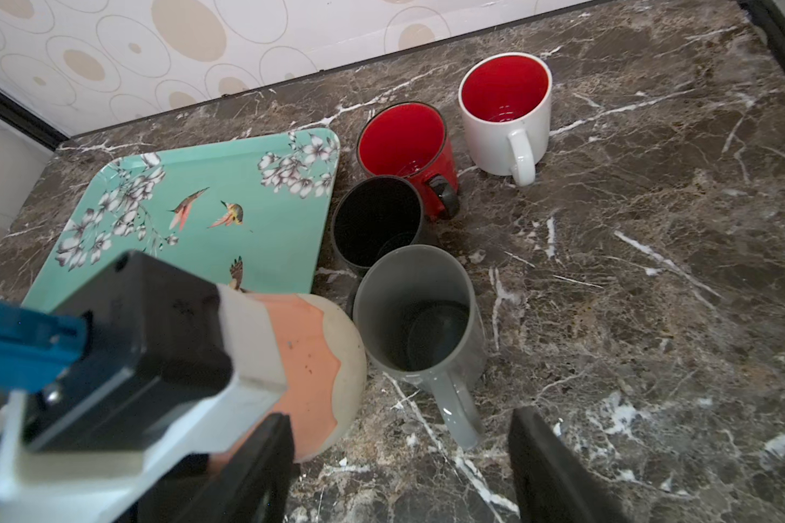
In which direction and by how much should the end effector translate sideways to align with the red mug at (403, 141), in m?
0.006 metres right
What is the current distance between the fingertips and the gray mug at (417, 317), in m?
0.240 metres
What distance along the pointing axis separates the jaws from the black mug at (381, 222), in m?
0.254 metres
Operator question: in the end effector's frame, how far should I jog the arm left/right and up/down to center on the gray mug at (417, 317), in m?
0.018 metres right / 0.134 metres down
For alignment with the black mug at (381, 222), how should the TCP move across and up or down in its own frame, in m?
0.016 metres left / 0.072 metres down
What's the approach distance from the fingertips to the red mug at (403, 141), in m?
0.316 metres
